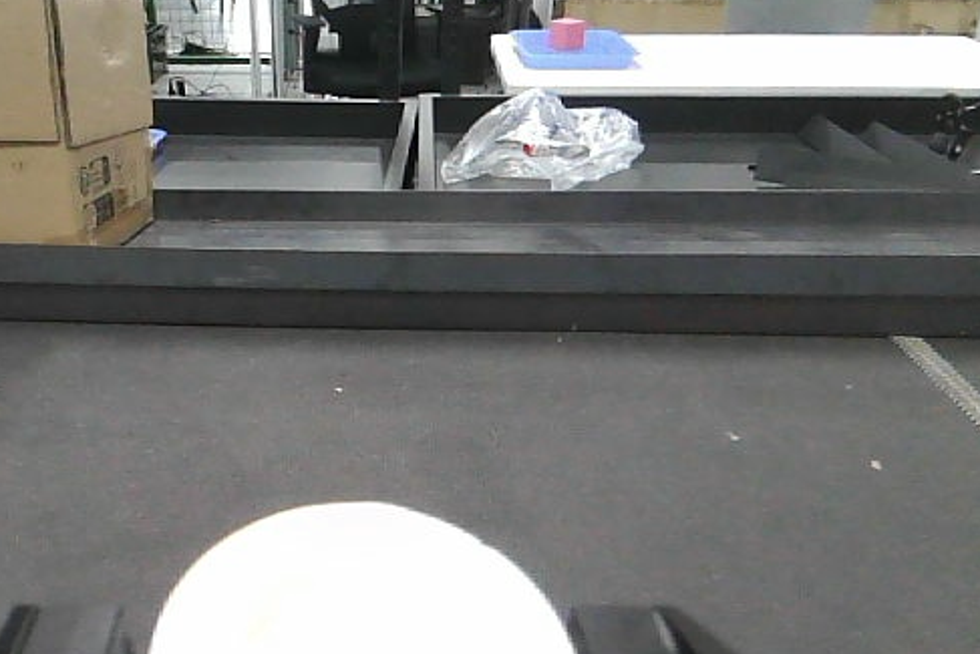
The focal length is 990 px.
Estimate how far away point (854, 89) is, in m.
1.77
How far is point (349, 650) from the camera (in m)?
0.12
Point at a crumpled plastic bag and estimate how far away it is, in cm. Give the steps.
Position in the image: (544, 141)
Edges: (463, 136), (642, 145)
Size in pixels = √((642 − 463)² + (145 − 136)²) = 179 px
Physical size ≈ 26.5 cm
Depth = focal length × physical size / size in pixels = 990 × 26.5 / 179 = 146.6 cm
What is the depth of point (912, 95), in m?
1.73
